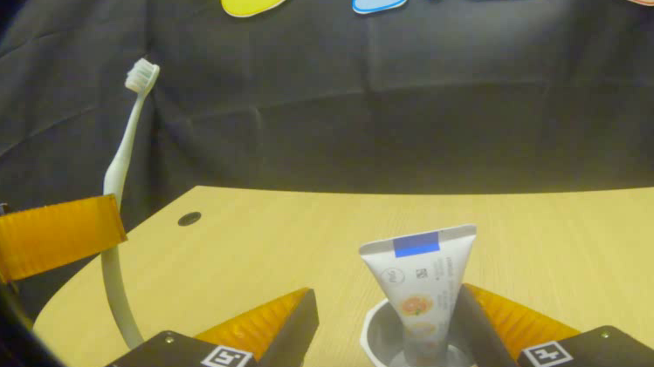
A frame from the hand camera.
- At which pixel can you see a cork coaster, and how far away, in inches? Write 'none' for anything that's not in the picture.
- none
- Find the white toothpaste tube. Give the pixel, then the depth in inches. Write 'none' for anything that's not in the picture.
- (423, 295), 4.2 in
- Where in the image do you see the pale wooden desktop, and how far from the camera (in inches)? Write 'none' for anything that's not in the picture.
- (581, 268), 7.6 in
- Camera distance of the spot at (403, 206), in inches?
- 16.3 in
